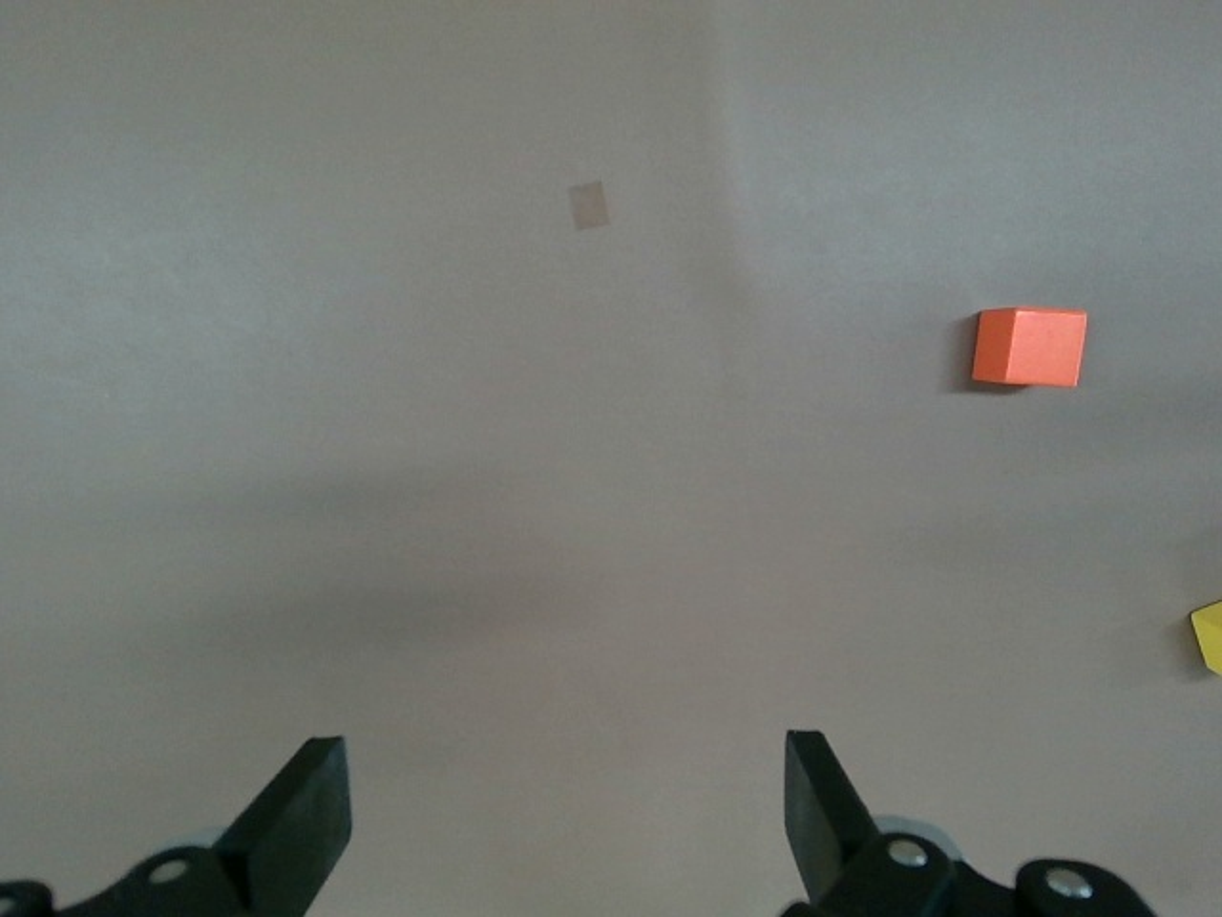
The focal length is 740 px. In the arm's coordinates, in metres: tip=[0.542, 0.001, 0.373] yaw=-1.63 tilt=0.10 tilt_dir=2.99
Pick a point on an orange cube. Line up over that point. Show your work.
Orange cube: at (1028, 344)
Going straight down, the gripper lands at: (607, 456)
Error right in the image ≈ 0.275 m
Error up in the image ≈ 0.075 m
Image right, in the arm's axes = (cos(yaw), sin(yaw)) = (cos(-1.63), sin(-1.63)) = (-0.059, -0.998)
Image up, in the arm's axes = (-sin(yaw), cos(yaw)) = (0.998, -0.059)
Move = error right × image right + error up × image up = 0.275 × (-0.059, -0.998) + 0.075 × (0.998, -0.059) = (0.059, -0.279) m
New position = tip + move = (0.542, 0.001) + (0.059, -0.279) = (0.601, -0.278) m
Distance to move = √(0.059² + (-0.279)²) = 0.285 m
Lined up already (within 0.02 m)? 0.285 ≥ 0.02, so no
